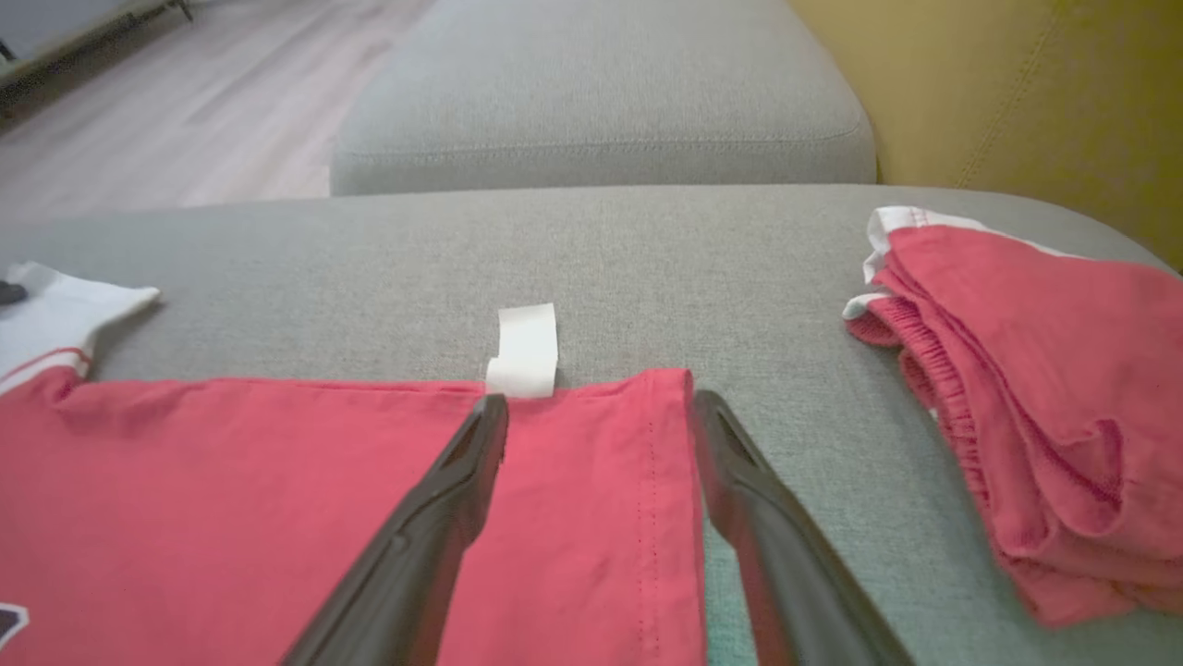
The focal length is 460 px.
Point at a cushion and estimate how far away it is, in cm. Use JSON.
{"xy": [536, 93], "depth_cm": 42.7}
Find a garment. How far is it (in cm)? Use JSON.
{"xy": [1037, 331], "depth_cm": 13.7}
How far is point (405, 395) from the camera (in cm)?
18.0
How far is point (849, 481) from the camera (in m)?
0.158
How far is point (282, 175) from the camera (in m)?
1.082
